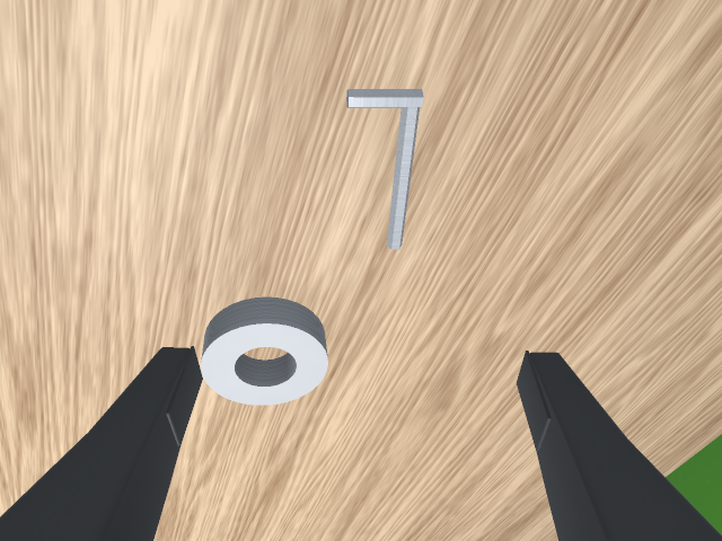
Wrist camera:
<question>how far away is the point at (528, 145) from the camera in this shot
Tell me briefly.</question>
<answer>Maybe 22.5 cm.</answer>
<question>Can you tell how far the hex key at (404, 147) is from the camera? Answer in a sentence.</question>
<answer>It's 21.0 cm away.</answer>
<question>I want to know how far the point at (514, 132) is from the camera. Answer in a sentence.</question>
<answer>I'd say 22.0 cm.</answer>
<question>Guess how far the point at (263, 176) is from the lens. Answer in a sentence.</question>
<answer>I'd say 21.7 cm.</answer>
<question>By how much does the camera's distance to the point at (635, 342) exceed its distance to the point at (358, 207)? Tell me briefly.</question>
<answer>Roughly 9.5 cm.</answer>
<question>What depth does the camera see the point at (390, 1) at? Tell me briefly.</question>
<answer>Somewhere near 18.0 cm.</answer>
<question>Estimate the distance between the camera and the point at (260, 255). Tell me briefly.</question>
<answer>24.3 cm from the camera.</answer>
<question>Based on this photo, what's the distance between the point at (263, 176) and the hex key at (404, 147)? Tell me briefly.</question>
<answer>roughly 6.1 cm</answer>
